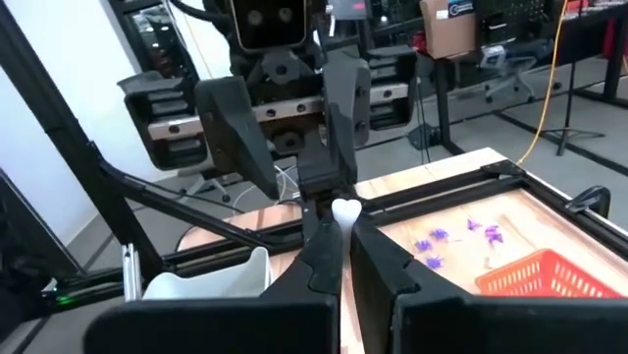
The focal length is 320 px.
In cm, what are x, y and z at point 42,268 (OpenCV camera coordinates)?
(-53.4, 17.7, 60.4)

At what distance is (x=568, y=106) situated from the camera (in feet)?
7.544

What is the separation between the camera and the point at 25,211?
1.988 metres

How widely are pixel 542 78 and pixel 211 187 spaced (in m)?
3.452

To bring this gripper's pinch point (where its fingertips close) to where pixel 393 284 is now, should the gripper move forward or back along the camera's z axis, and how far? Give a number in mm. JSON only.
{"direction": "back", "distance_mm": 46}

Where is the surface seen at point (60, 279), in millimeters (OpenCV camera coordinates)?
(-534, 211, 644)

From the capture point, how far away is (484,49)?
6.488ft

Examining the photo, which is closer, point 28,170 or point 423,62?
point 28,170

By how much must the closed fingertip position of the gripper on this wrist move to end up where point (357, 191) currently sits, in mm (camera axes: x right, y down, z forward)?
(77, 15, 623)

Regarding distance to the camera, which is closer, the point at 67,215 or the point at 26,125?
the point at 26,125

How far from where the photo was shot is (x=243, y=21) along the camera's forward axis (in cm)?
19.1

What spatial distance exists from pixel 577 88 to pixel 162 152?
3.811 m

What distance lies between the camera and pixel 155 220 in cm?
255.4

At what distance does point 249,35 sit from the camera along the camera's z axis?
0.645 ft

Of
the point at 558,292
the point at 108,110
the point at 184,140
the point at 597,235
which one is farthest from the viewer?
the point at 108,110

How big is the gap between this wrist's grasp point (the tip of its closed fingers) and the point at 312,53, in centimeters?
14.0

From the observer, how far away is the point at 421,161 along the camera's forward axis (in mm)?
2480

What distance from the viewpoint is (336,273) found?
0.067 m

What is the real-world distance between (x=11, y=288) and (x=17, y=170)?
7.325ft

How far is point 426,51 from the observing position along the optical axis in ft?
7.523

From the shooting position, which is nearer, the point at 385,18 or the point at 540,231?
the point at 540,231

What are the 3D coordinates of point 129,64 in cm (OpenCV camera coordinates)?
(-186.1, -109.3, 306.4)

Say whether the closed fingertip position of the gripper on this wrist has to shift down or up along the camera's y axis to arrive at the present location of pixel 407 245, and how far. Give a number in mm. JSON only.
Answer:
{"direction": "down", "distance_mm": 99}

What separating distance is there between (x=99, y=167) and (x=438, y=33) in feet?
6.862

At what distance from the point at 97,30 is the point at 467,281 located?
11.506ft

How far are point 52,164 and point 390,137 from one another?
9.383 feet

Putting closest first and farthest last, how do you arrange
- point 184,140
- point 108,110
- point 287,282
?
point 287,282 → point 184,140 → point 108,110
